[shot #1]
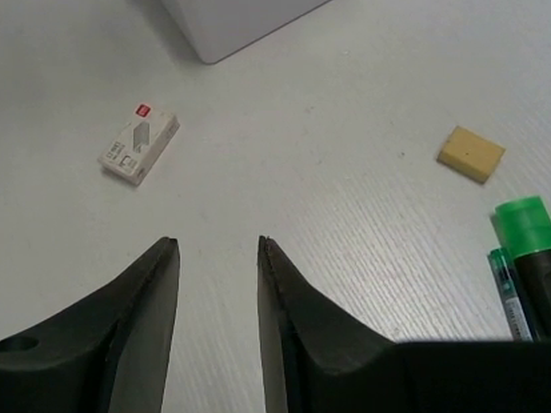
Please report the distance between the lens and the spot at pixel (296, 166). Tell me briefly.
Maybe 14 in.
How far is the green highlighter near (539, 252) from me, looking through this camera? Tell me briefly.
Somewhere near 12 in.
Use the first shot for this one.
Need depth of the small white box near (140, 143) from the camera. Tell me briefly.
Depth: 14 in.
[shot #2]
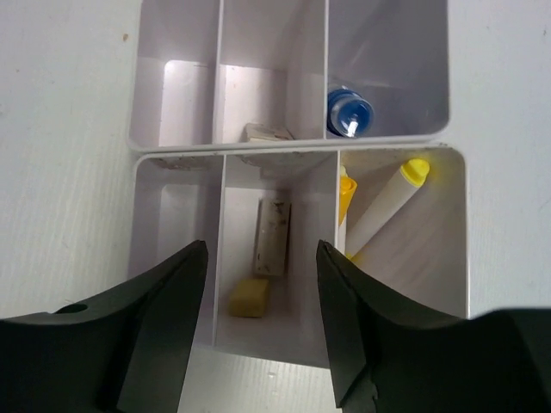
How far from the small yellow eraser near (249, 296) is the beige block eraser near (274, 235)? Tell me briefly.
~2 in
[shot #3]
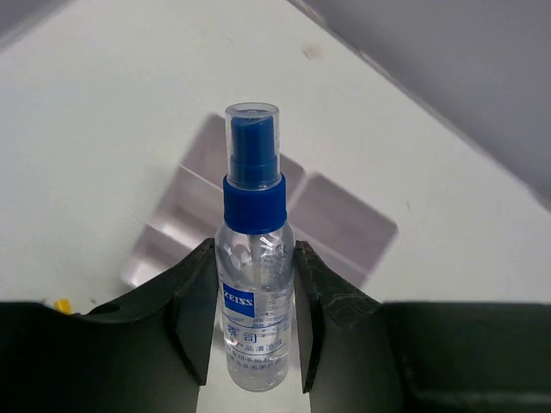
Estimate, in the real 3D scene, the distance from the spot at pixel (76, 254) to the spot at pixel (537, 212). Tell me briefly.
Straight line: 27 in.
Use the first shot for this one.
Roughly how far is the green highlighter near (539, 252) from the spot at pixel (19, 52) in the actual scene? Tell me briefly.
Straight line: 16 in.
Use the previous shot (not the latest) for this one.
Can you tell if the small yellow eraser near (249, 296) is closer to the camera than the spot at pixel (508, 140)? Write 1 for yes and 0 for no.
1
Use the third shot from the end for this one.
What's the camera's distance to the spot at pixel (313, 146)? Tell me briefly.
14 in from the camera.
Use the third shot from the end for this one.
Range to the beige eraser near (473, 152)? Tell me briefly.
About 13 in from the camera.
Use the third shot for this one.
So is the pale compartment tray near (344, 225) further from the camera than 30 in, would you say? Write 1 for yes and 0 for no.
0
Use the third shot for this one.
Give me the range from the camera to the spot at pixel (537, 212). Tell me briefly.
Somewhere near 22 in.
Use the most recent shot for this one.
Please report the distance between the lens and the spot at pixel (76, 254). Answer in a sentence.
It's roughly 13 in from the lens.
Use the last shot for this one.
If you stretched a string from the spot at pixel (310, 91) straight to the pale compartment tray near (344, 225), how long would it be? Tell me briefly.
Roughly 9 in.
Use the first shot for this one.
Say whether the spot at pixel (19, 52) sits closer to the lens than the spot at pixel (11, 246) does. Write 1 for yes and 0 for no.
0
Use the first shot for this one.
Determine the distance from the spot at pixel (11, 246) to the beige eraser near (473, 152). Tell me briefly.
Best guess: 12 in.
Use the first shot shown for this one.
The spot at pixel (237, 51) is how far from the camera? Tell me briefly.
Around 15 in.
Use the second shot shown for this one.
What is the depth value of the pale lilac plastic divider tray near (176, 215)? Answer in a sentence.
It's roughly 10 in from the lens.
